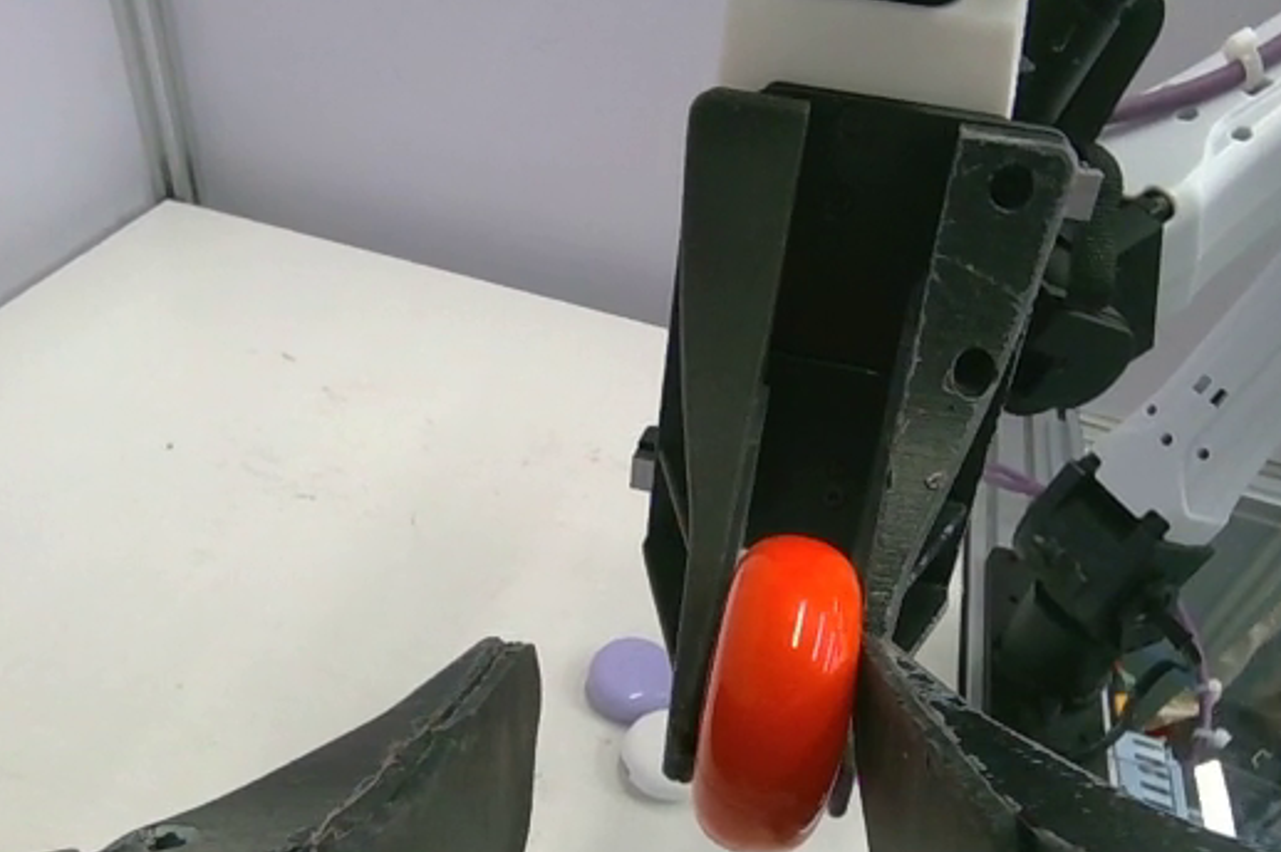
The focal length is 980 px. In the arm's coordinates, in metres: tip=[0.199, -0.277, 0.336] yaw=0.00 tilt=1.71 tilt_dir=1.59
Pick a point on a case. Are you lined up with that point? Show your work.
Case: pixel (781, 699)
Spot straight below the gripper: (688, 667)
Gap right in the image ≈ 0.011 m
Gap up in the image ≈ -0.016 m
Image right, in the arm's axes = (cos(yaw), sin(yaw)) = (cos(0.00), sin(0.00)) = (1.000, 0.000)
Image up, in the arm's axes = (-sin(yaw), cos(yaw)) = (0.000, 1.000)
Move = gap right × image right + gap up × image up = 0.011 × (1.000, 0.000) + (-0.016) × (0.000, 1.000) = (0.011, -0.016) m
Target = tip + move = (0.199, -0.277) + (0.011, -0.016) = (0.210, -0.293) m
Length of the move = √(0.011² + (-0.016)²) = 0.019 m
Lined up (within 0.02 m)? 0.019 < 0.02, so yes
